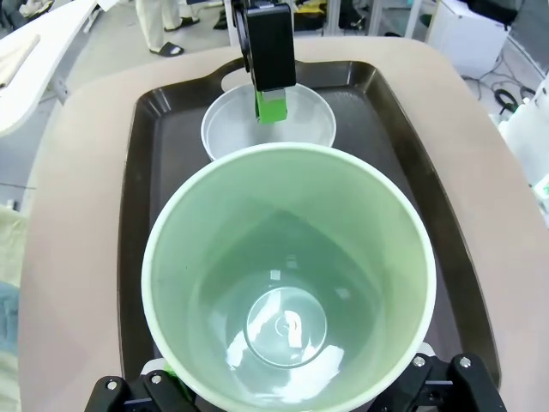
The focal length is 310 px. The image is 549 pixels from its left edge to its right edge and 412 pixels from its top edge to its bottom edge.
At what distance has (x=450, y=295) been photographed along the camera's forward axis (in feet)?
0.760

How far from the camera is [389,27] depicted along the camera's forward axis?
203.0 centimetres

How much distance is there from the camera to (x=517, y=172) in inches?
11.66

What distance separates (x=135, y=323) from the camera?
0.219m

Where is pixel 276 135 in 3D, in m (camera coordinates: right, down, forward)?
(0.003, -0.076, 0.305)

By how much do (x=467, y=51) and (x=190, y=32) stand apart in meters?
1.947

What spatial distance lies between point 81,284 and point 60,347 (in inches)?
2.56

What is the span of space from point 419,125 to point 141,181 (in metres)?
0.312

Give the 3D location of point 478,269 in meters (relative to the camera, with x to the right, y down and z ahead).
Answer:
(0.193, 0.055, 0.245)

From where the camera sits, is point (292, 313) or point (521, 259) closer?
point (292, 313)

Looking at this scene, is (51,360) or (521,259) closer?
(51,360)

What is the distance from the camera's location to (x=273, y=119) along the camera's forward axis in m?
0.244

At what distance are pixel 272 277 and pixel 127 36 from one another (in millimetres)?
2649

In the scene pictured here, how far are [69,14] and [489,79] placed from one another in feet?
8.234

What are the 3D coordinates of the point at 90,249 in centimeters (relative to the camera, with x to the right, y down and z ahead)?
(-17.8, 3.7, 26.5)

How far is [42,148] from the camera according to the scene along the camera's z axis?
1.498 m

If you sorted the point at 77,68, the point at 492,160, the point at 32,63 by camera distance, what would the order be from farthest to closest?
the point at 77,68
the point at 32,63
the point at 492,160

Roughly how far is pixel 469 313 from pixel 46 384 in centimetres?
38.2

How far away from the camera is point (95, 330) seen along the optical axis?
8.98 inches

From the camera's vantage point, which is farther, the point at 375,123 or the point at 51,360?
the point at 375,123

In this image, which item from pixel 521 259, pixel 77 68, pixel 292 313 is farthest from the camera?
pixel 77 68

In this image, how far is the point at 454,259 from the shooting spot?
0.234 meters

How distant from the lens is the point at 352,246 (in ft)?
0.409
